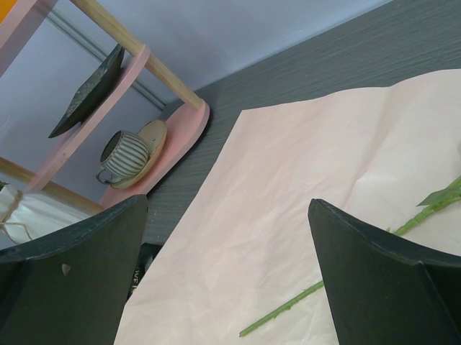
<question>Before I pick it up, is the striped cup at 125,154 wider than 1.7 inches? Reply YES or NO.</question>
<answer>YES</answer>
